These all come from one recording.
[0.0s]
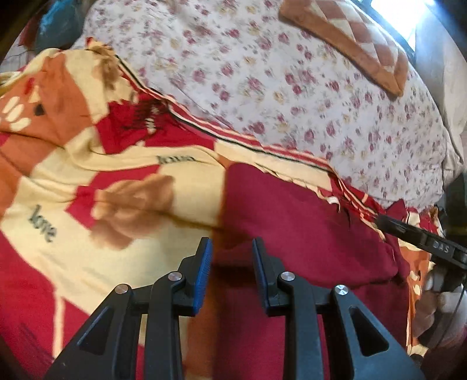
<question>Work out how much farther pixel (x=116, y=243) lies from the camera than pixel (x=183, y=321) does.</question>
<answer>2.3 cm</answer>
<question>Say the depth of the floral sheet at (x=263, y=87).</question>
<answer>31.1 cm</answer>
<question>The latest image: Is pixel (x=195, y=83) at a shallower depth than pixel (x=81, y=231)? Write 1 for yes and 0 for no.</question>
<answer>0</answer>
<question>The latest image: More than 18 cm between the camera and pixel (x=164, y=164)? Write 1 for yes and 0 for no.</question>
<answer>1</answer>
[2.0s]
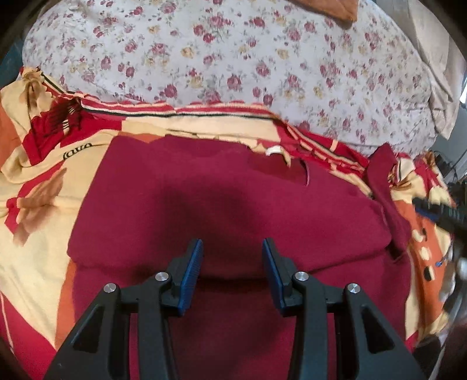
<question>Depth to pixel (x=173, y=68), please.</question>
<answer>23.9 cm</answer>
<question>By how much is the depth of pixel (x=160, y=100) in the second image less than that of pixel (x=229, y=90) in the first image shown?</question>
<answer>4.7 cm</answer>
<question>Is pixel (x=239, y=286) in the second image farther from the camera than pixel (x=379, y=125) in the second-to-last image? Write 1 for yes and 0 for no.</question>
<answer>0</answer>
